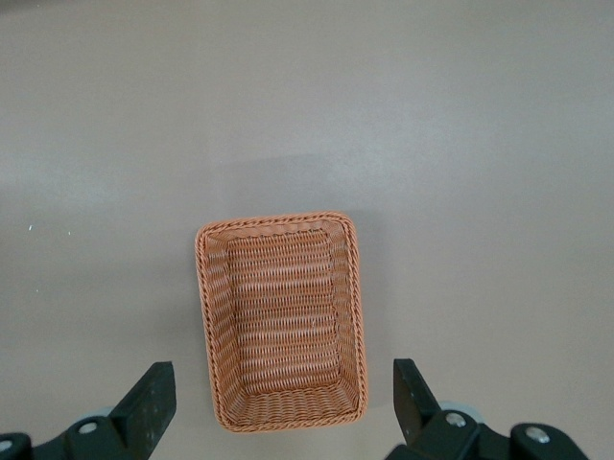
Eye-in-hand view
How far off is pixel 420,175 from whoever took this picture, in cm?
60 centimetres.
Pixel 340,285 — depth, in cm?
60 centimetres.
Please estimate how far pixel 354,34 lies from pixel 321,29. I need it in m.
0.05 metres.
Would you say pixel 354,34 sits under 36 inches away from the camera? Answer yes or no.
Yes.
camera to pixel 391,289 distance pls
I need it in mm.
622 millimetres.
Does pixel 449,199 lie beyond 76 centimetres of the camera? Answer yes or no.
No.
